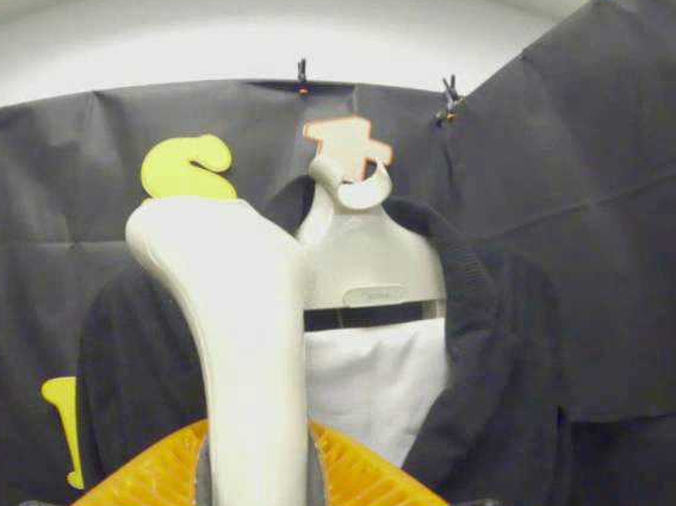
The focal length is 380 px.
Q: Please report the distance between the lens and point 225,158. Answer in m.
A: 0.721
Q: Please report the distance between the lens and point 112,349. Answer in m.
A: 0.218
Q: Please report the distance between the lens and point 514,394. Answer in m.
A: 0.253
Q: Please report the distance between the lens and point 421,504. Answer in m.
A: 0.076
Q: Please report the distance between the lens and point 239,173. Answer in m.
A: 0.735
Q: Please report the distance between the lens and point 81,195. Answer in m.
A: 0.627
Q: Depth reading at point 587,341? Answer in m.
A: 0.500
